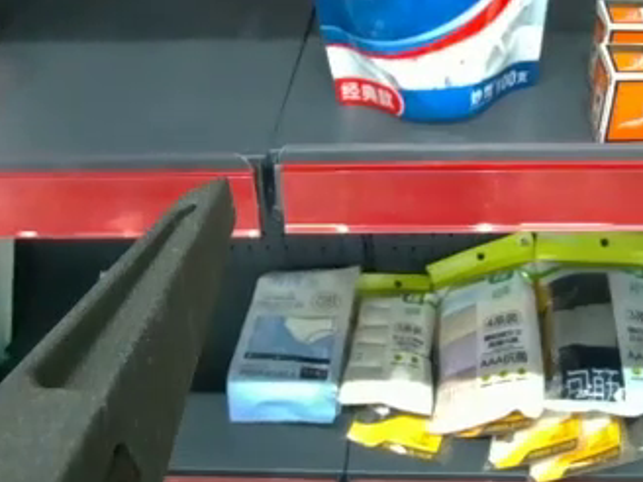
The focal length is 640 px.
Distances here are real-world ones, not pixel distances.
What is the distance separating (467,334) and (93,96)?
1.460ft

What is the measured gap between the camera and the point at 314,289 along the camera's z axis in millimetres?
782

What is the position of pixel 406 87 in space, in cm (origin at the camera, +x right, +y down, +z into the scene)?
(4.7, -8.7, 36.6)

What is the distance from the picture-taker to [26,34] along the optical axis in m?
0.53

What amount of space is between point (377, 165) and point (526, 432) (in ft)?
1.30

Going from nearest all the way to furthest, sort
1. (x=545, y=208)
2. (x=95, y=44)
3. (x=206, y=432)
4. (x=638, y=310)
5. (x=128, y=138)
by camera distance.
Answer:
(x=545, y=208) → (x=128, y=138) → (x=95, y=44) → (x=638, y=310) → (x=206, y=432)

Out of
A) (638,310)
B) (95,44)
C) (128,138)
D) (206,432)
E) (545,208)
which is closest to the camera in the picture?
(545,208)

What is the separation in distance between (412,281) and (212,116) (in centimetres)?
46.5

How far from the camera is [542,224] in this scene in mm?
350

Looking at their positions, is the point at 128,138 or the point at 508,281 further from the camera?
the point at 508,281

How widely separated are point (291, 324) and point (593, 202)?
0.47m

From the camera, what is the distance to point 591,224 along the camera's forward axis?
34.5cm

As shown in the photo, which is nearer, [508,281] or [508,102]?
[508,102]

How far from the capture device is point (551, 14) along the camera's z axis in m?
0.47

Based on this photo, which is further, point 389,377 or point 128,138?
point 389,377

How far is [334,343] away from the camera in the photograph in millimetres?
742

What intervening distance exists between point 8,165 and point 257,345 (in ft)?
1.30

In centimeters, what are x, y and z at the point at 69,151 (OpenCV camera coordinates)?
(-14.4, -5.2, 40.3)

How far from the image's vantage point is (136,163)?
15.34 inches

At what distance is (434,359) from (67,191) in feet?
1.51

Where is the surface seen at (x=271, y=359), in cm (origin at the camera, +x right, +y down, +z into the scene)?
(-5.5, 12.9, 73.9)

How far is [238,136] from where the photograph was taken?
398 mm

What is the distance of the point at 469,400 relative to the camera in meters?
0.65
